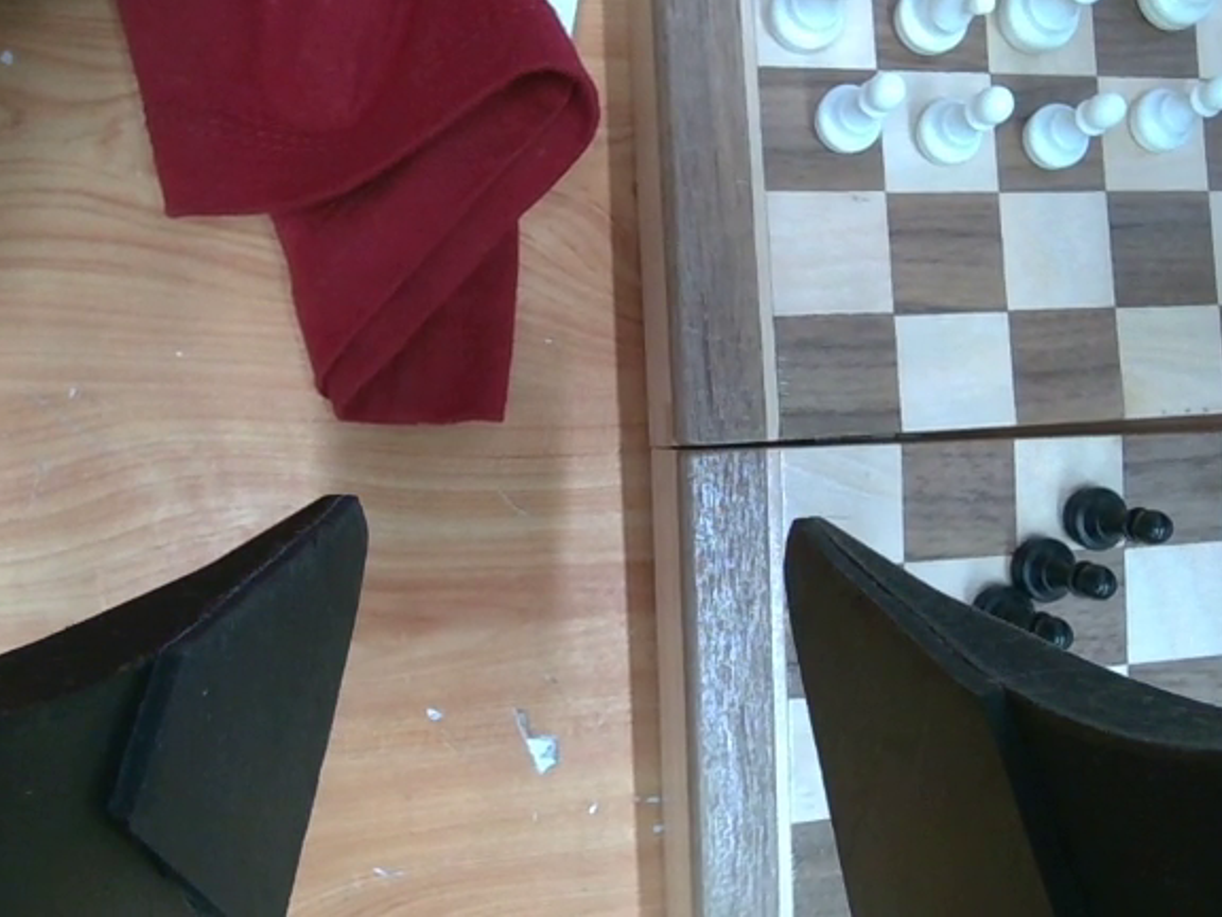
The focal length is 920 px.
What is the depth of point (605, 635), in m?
0.233
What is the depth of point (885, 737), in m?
0.101
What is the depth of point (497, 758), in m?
0.228
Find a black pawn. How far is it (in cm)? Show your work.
Location: (1051, 572)
Endpoints: (1013, 569), (1108, 569)
Size in the image = 1108 − 1013 = 95 px
Actual size ≈ 2.1 cm
Distance from the camera = focal length × actual size ÷ size in the image = 920 × 2.1 ÷ 95 = 20.3 cm
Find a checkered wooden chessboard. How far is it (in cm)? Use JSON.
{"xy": [1000, 291], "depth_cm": 22.4}
